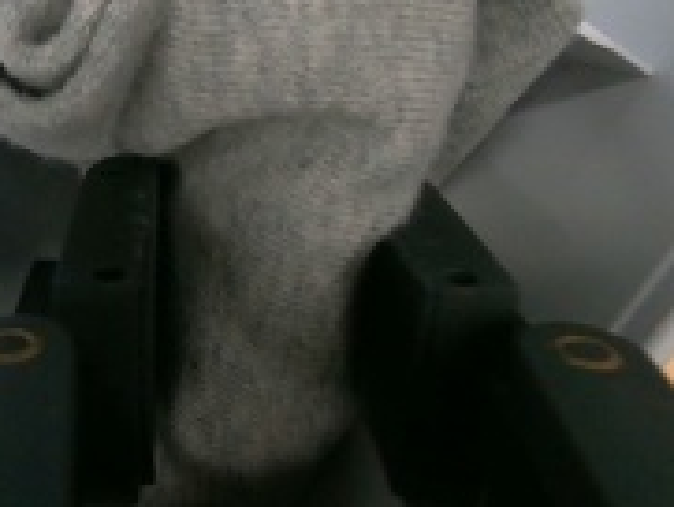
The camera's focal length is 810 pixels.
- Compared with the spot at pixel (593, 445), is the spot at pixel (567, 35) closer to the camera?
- no
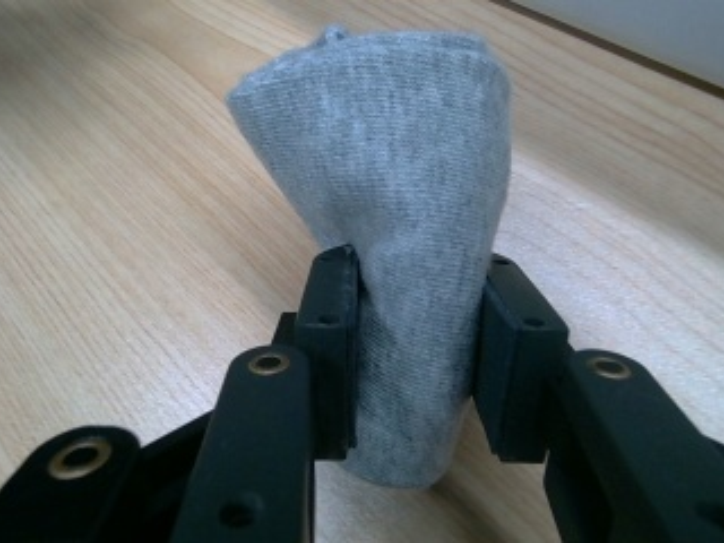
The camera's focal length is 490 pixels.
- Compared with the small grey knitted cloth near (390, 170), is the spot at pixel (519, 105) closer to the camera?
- no
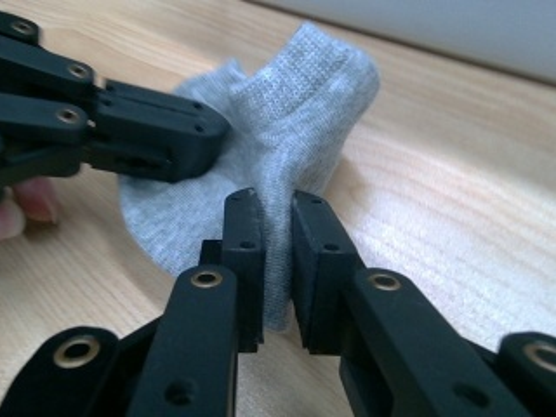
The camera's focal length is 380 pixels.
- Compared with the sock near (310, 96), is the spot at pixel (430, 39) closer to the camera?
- no
